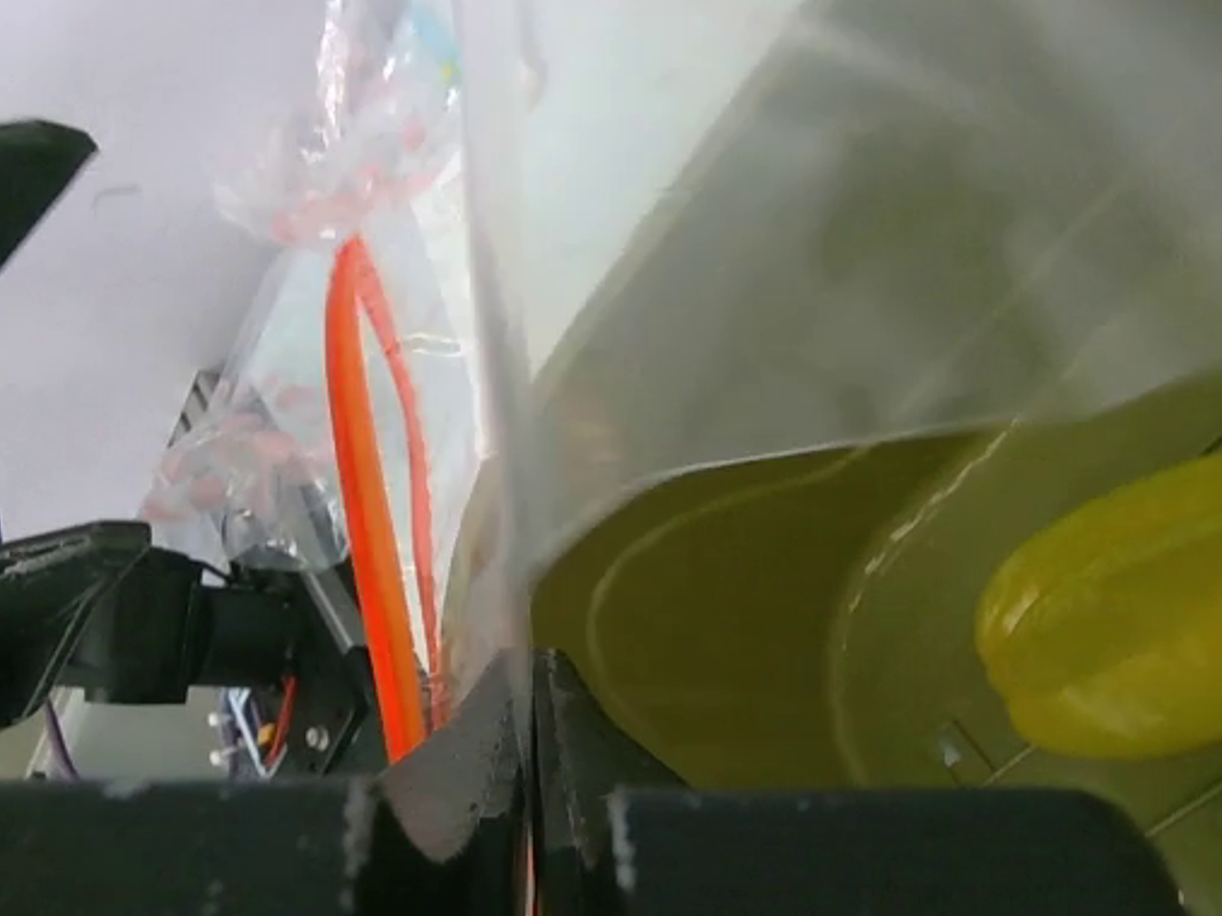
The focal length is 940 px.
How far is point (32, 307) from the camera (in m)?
0.713
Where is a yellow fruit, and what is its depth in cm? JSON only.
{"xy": [1141, 620], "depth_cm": 22.1}
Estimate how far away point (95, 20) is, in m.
0.627
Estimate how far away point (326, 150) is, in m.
0.681
